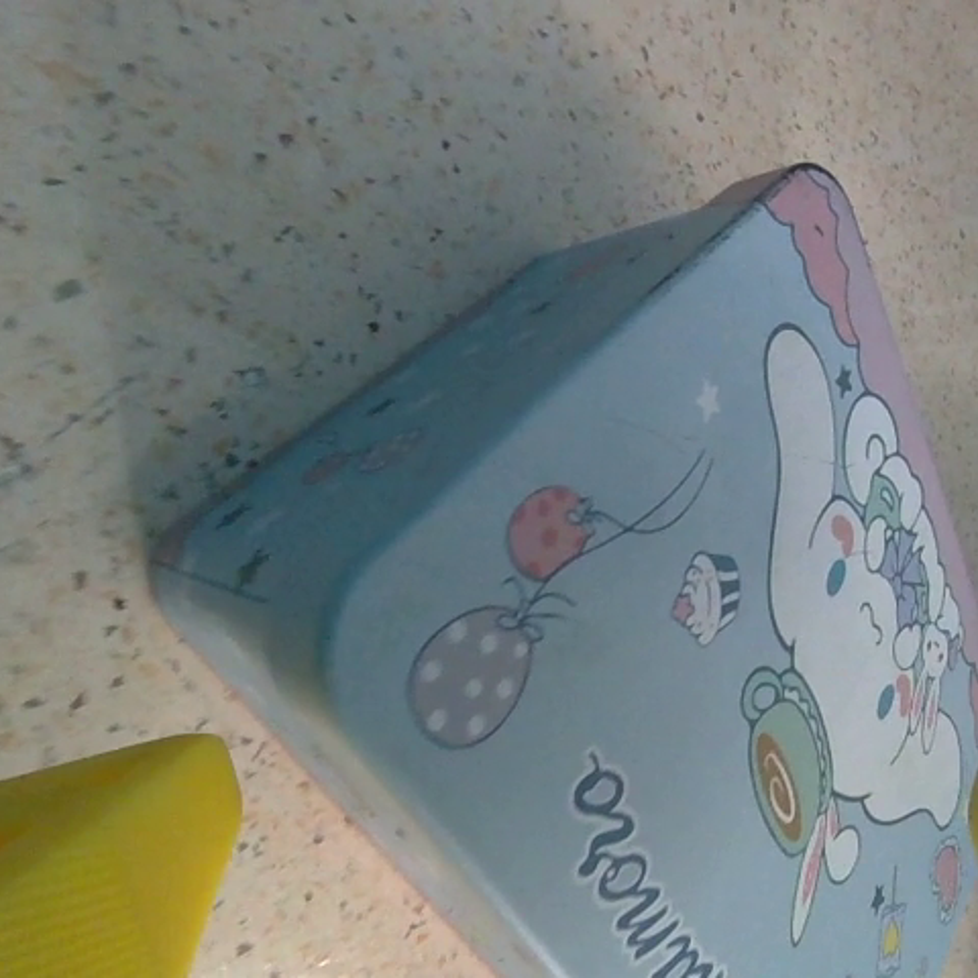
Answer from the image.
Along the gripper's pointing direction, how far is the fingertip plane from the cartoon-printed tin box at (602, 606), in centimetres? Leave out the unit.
2.0
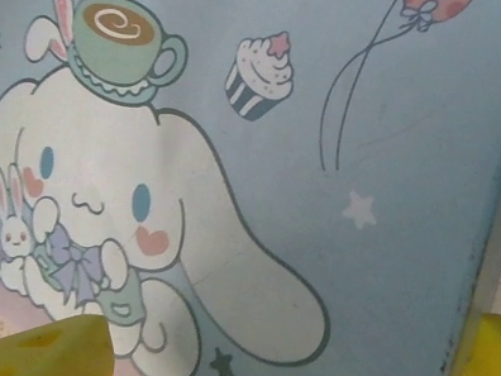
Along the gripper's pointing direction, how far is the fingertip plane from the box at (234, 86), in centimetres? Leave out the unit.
2.2
